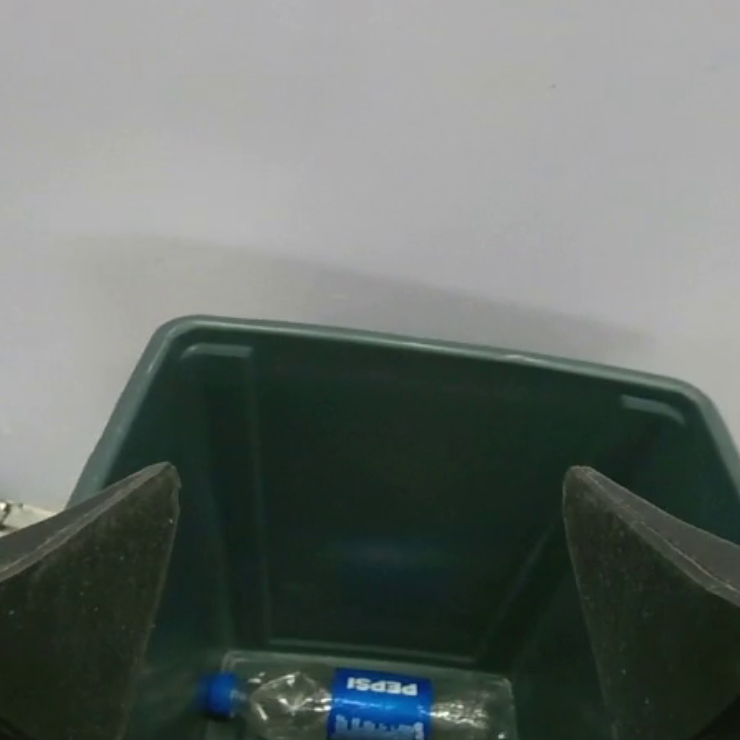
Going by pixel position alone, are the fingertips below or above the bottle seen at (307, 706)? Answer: Above.
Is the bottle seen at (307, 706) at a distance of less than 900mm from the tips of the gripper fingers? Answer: Yes.
